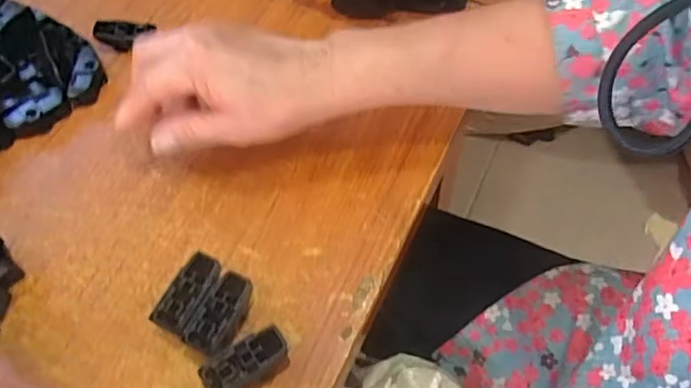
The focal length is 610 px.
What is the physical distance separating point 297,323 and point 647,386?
192mm

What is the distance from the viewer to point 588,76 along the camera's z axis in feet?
1.13

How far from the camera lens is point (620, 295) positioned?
1.450ft

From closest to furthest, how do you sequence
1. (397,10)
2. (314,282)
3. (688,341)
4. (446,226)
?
1. (688,341)
2. (314,282)
3. (397,10)
4. (446,226)

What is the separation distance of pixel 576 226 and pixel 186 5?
831 millimetres

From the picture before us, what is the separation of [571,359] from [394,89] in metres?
0.23

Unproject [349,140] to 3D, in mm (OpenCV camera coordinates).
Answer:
(3, -38, 432)

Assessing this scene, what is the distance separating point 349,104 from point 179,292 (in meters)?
0.15

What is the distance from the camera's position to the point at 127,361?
0.36 meters

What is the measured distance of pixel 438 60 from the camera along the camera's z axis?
0.35 meters

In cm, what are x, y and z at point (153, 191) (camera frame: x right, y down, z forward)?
(-13.3, -0.1, 42.0)

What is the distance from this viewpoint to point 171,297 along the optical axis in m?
0.36

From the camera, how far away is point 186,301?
0.36 m

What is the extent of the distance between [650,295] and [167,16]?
0.41 meters

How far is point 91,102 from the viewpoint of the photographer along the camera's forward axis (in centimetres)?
46.0

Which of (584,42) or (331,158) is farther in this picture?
(331,158)

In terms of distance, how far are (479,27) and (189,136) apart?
186 millimetres

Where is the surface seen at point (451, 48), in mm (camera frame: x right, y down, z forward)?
(61, -84, 350)

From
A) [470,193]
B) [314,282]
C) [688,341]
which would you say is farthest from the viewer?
[470,193]

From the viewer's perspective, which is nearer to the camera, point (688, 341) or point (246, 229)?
point (688, 341)

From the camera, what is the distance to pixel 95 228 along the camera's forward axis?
0.41 meters

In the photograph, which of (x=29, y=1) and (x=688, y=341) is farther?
(x=29, y=1)

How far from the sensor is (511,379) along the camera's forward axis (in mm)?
439
